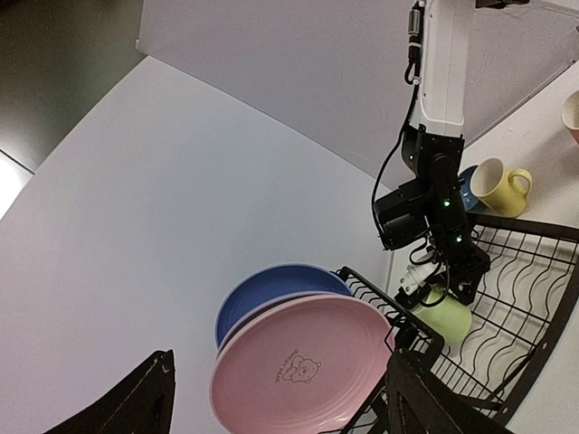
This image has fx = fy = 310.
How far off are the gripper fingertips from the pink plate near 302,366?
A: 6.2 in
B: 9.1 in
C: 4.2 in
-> B
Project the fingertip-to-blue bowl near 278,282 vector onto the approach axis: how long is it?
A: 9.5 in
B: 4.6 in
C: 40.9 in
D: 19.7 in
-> A
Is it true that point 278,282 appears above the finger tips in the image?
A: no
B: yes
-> B
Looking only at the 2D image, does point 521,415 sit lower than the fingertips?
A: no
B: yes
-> B
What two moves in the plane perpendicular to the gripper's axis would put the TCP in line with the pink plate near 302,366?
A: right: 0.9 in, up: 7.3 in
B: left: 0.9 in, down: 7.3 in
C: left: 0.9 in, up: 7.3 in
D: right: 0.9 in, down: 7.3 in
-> D
